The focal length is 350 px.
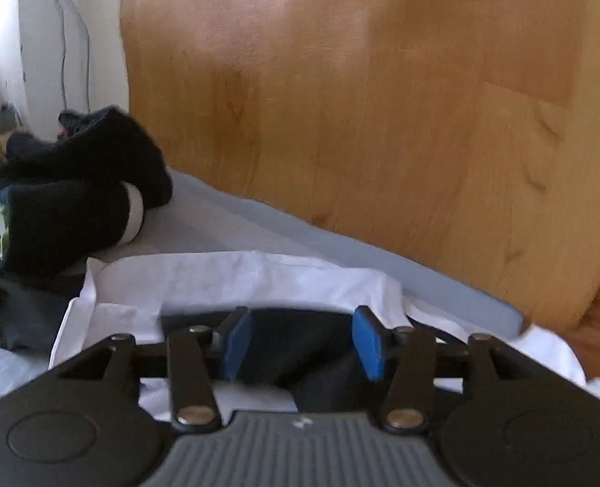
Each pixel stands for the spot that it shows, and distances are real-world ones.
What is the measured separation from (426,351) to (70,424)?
0.269 ft

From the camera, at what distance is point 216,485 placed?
4.1cm

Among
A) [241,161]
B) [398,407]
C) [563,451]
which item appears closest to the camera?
[563,451]

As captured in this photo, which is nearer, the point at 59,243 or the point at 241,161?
the point at 59,243

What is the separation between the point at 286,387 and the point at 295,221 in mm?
254

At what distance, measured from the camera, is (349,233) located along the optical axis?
443mm

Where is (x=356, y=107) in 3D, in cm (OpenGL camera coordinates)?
(5.9, 14.3, -34.9)

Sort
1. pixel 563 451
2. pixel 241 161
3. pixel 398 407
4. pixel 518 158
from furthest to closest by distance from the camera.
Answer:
pixel 241 161, pixel 518 158, pixel 398 407, pixel 563 451

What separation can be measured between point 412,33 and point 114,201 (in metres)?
0.388

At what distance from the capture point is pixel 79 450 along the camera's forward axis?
4.3 cm

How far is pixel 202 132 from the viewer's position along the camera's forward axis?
1.681ft

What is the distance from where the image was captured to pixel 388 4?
10.49 inches

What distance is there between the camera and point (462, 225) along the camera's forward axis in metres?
0.344

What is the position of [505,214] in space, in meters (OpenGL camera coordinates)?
(0.203, 0.028, -0.306)

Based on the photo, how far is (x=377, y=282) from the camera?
0.357 meters

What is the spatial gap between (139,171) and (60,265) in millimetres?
165

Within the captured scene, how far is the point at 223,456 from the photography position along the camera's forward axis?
47 millimetres

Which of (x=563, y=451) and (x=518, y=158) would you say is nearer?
(x=563, y=451)

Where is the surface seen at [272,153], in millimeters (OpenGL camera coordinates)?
(-36, 119, -454)

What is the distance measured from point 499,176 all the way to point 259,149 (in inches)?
11.98

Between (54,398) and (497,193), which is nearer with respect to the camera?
(54,398)

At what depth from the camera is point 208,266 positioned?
1.256 ft

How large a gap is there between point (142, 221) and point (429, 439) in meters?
0.511
